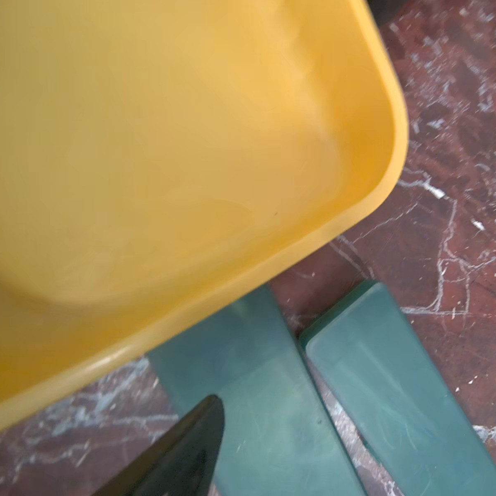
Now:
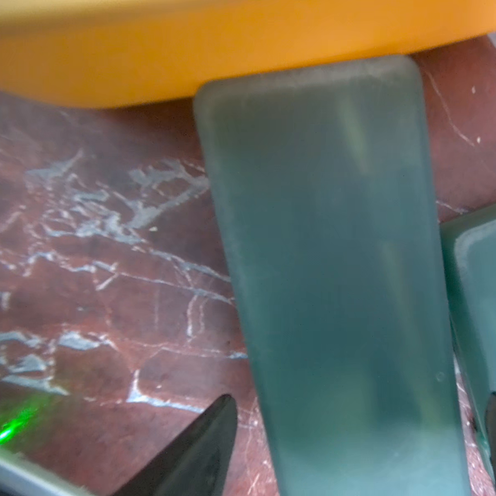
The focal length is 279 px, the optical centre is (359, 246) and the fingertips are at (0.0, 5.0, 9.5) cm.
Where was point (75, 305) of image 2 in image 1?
[58, 485]
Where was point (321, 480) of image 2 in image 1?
out of view
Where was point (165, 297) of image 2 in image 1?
[131, 448]
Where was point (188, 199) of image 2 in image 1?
[135, 377]
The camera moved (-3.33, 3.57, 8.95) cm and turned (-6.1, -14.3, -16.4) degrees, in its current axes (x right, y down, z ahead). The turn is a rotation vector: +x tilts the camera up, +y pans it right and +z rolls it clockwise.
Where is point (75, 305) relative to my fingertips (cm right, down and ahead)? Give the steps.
In image 1: (58, 485)
Lens distortion: small
Without the rotation = (58, 485) rotated by (6.1, 14.3, 16.4) degrees = (155, 337)
Parallax in x = 155 - 75 = 80 px
Pixels from centre = 155 - 359 = -204 px
Depth = (focal length * move right - pixels from centre * move ahead) / parallax = (279 * (-3.33) - (-204) * 8.95) / 80 = (-929.07 - (-1825.8)) / 80 = 896.73 / 80 = 11.2 cm
Right of the camera: about -11.5 cm
Down from the camera: about 2.2 cm
From the fingertips = (right, down, depth) - fingertips = (-11.5, 2.2, 11.2) - (0.0, 5.0, 9.5) = (-11.5, -2.8, 1.7) cm
Between the fingers? no
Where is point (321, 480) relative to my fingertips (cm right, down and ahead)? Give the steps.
In image 1: out of view, so can't triangulate
Depth by eye: about 9.5 cm
Right of the camera: about -1.3 cm
Down from the camera: about 7.5 cm
From the fingertips = (right, down, depth) - fingertips = (-1.3, 7.5, 9.5) - (0.0, 5.0, 9.5) = (-1.3, 2.5, 0.0) cm
Between the fingers? no
